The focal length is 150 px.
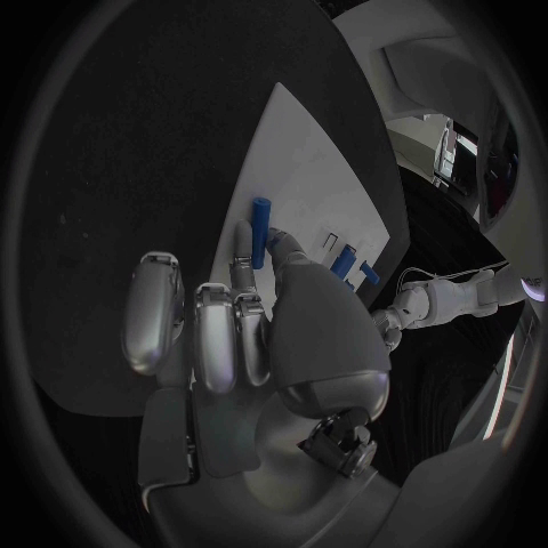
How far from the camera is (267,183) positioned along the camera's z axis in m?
0.117

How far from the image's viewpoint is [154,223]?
9.3cm

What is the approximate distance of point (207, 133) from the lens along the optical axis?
0.265ft

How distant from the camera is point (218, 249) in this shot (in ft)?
0.422

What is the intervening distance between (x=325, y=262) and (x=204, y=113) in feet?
0.606

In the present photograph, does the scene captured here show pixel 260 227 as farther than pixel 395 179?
No

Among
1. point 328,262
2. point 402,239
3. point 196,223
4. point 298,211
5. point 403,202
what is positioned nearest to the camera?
point 196,223

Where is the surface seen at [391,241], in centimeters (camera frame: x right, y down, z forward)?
(33.4, -7.1, 34.3)

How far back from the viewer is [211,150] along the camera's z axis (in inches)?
3.47

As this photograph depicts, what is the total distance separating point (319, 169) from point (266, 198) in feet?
0.194

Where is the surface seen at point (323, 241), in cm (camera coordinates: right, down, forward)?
(6.4, -3.1, 17.5)

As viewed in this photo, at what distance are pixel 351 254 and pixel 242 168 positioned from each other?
162 mm

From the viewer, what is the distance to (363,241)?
24.7 cm

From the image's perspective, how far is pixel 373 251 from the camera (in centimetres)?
30.0

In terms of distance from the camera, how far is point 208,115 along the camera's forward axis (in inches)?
2.95

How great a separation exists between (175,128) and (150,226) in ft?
0.193

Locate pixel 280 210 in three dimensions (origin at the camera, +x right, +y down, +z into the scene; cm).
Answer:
(1.0, -4.6, 13.6)

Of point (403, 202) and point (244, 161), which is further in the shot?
point (403, 202)

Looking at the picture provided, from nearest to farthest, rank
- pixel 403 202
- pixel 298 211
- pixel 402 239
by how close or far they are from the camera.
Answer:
pixel 298 211 < pixel 403 202 < pixel 402 239

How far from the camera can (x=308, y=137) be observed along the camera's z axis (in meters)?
0.110

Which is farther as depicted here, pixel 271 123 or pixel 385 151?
pixel 385 151

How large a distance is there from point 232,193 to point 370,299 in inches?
24.59

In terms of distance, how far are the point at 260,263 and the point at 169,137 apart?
0.107 m
